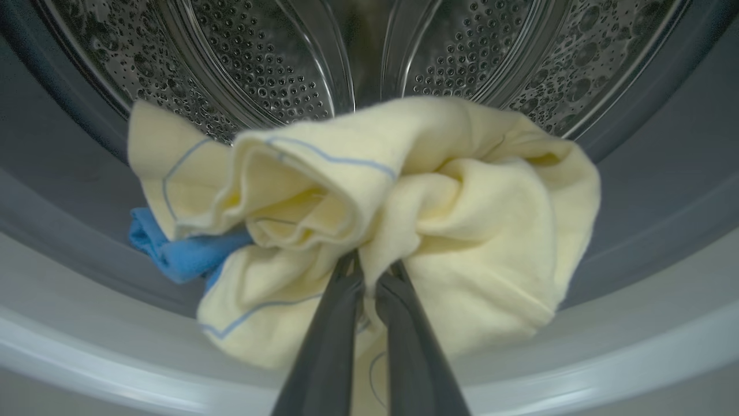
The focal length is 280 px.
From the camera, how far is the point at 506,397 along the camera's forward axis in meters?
0.16

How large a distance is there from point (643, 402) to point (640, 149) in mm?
134

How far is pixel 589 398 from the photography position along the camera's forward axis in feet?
0.47

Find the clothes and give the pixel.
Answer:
(405, 219)

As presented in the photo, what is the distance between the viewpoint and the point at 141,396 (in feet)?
0.43

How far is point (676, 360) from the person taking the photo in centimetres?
12.9

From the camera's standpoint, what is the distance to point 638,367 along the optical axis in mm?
136

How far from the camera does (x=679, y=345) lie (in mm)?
128

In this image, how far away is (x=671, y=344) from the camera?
5.10 inches

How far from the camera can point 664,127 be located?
110 mm

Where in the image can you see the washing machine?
(277,69)

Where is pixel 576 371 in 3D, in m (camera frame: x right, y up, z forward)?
(0.112, -0.093, 0.147)

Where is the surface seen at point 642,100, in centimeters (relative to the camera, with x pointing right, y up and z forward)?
(12.6, 4.5, 12.5)
